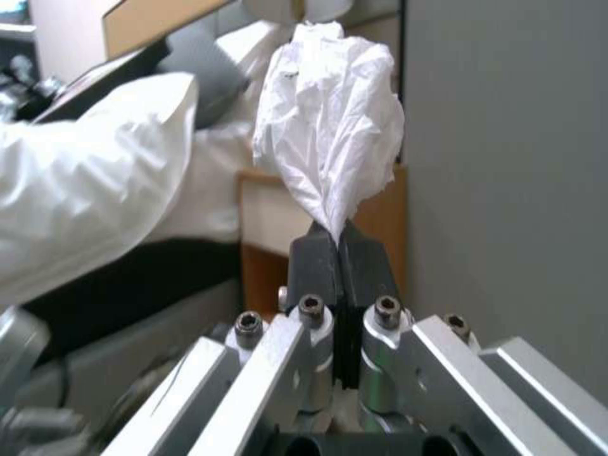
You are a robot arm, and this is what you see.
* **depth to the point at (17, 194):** 526 millimetres
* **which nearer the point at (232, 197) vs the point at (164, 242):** the point at (164, 242)
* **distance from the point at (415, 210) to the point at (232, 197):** 538 millimetres
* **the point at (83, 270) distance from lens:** 631 millimetres
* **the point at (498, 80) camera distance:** 705 millimetres
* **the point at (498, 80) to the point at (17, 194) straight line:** 981 millimetres
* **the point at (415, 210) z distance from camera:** 896 millimetres
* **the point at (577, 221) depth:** 654 millimetres
